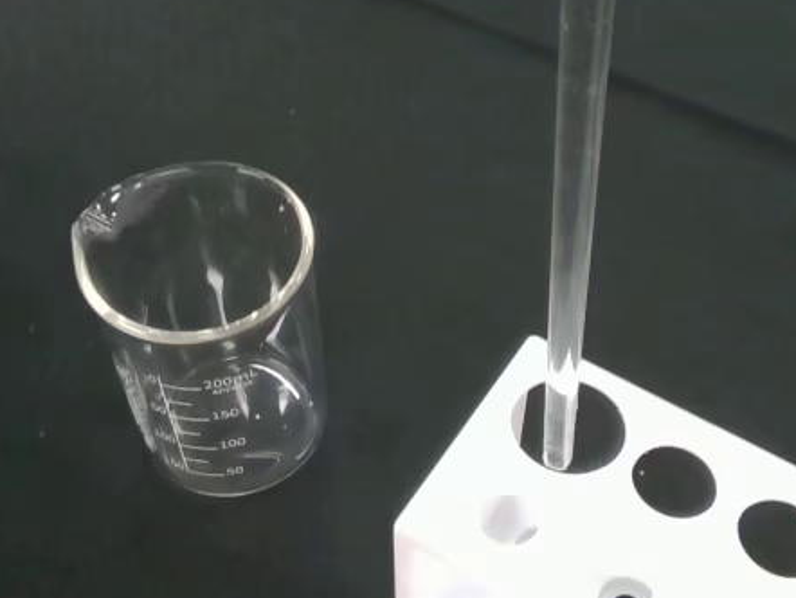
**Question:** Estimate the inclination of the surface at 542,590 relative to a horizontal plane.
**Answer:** 1°

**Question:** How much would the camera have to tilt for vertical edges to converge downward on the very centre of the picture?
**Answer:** 38°

